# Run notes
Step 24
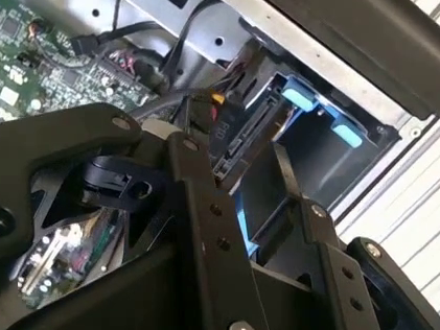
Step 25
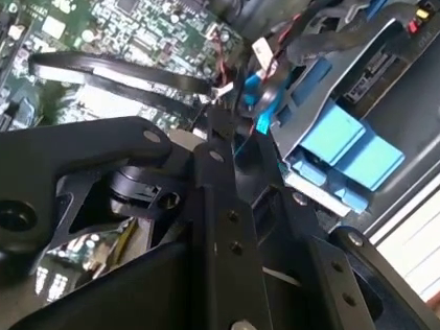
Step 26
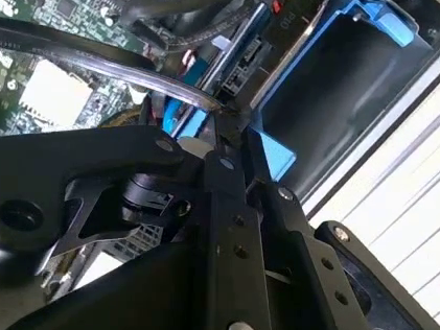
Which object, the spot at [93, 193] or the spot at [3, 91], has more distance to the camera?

spot at [3, 91]

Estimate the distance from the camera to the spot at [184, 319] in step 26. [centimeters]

7.2

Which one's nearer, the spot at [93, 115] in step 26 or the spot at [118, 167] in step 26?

spot at [118, 167] in step 26

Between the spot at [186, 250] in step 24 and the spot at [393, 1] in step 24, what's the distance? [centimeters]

15.1

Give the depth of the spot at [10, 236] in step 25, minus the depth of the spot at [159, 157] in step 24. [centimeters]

-4.8

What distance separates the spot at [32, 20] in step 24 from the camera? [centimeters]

32.0

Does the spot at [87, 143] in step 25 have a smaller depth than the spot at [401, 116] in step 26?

Yep.

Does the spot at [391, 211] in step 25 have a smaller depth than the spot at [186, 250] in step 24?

Nope.

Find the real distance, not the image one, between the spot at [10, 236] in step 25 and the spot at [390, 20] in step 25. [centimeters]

17.5

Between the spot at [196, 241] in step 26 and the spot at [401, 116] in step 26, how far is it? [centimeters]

12.0

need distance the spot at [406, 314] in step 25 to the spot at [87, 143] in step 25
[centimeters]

8.2

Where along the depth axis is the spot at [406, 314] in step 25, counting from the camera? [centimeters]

9.4

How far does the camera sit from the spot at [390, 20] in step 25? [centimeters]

18.0

